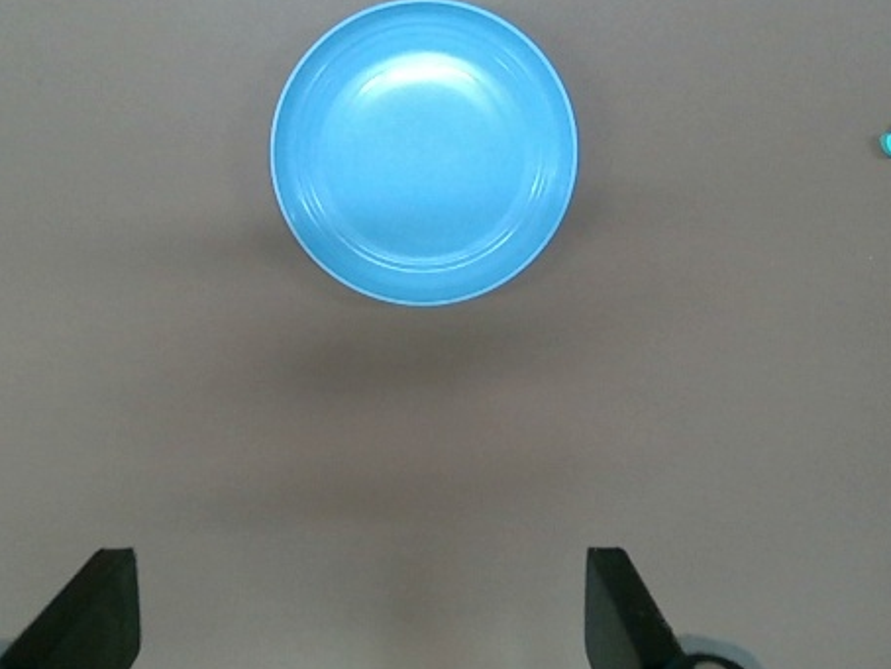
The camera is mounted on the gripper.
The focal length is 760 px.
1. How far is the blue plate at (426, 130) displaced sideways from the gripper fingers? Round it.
2 centimetres right
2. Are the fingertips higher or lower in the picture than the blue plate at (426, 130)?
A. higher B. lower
B
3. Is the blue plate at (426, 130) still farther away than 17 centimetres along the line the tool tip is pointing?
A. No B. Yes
B
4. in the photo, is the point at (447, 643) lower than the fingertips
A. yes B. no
A
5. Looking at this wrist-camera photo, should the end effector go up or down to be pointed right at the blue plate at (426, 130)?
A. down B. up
B
